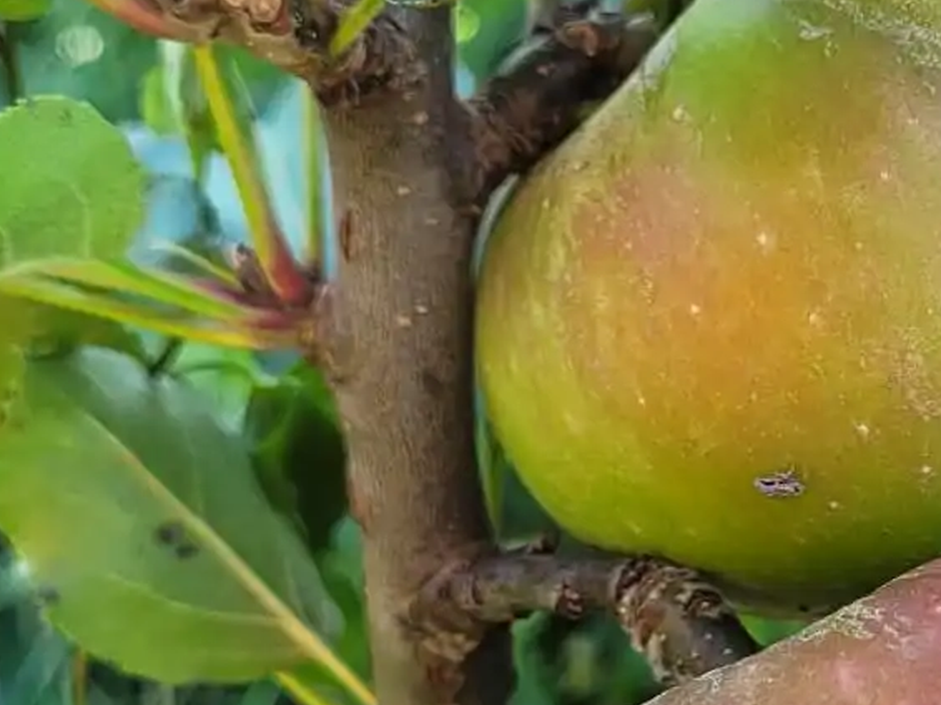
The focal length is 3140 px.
End to end, the small branch stub at (572, 592) spans about 29 millimeters.
The 3D distance between the tree branch at (419, 414) and the small branch stub at (572, 592) comes to 22 millimeters.
Relative to the camera, the small branch stub at (572, 592) sits at a depth of 271 millimeters.
